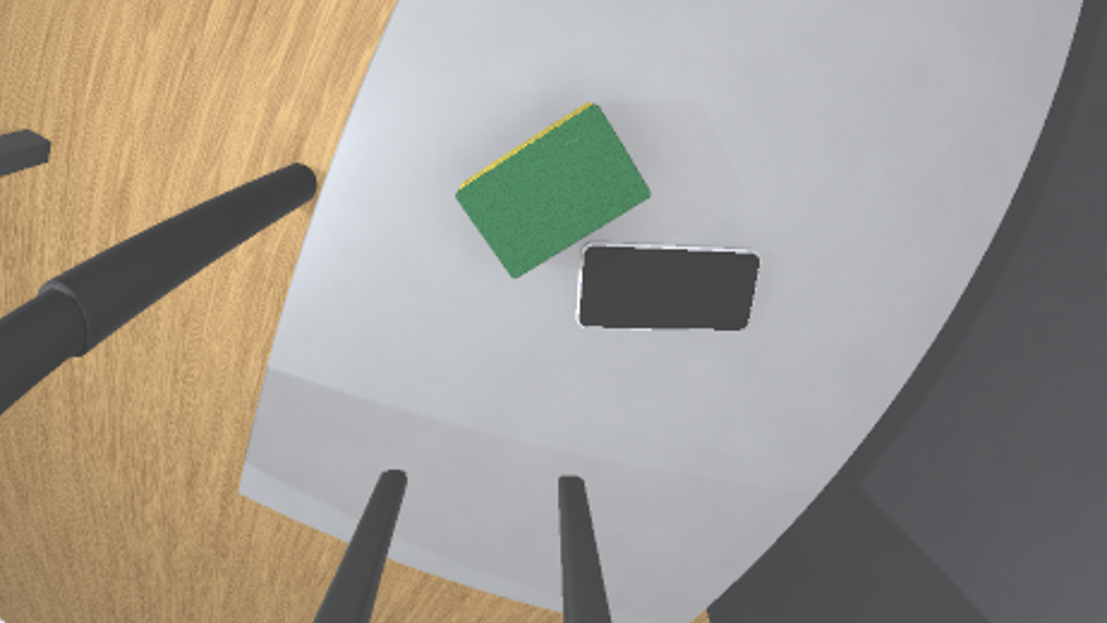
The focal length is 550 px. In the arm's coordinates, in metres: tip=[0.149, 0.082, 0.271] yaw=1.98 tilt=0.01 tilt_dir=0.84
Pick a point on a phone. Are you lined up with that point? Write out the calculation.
Phone: at (667, 286)
Going straight down, the gripper lands at: (514, 201)
Error right in the image ≈ 0.120 m
Error up in the image ≈ -0.075 m
Image right, in the arm's axes = (cos(yaw), sin(yaw)) = (cos(1.98), sin(1.98)) = (-0.398, 0.917)
Image up, in the arm's axes = (-sin(yaw), cos(yaw)) = (-0.917, -0.398)
Move = error right * image right + error up * image up = 0.120 * (-0.398, 0.917) + (-0.075) * (-0.917, -0.398) = (0.021, 0.140) m
New position = tip + move = (0.149, 0.082) + (0.021, 0.140) = (0.170, 0.222) m
Length of the move = sqrt(0.021^2 + 0.140^2) = 0.142 m
Lined up (within 0.02 m)? 0.142 >= 0.02, so no
